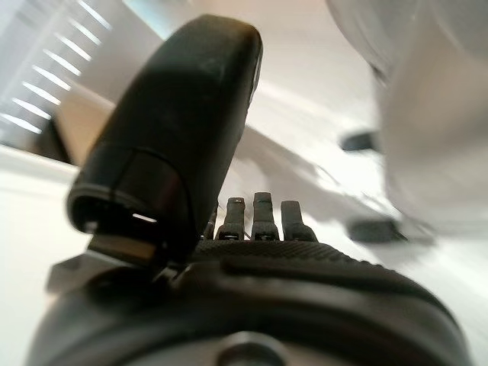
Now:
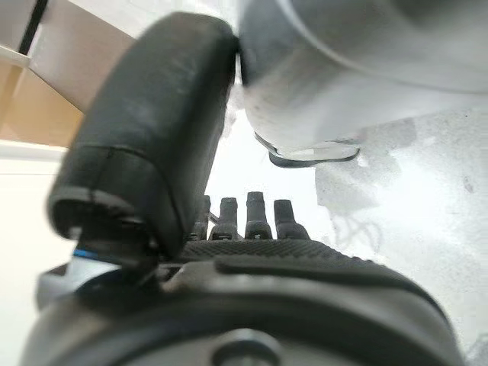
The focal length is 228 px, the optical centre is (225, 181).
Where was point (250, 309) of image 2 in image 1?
on the gripper
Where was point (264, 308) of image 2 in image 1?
on the gripper
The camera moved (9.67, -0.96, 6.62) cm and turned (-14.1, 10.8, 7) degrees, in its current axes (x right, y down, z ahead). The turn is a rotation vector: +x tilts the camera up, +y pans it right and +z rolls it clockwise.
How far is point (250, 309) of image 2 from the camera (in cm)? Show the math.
Match in image 1: it moves with the camera, so can't triangulate
Depth ≈ 4.7 cm
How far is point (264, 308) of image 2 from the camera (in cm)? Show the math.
Match in image 1: it moves with the camera, so can't triangulate
Depth ≈ 4.7 cm
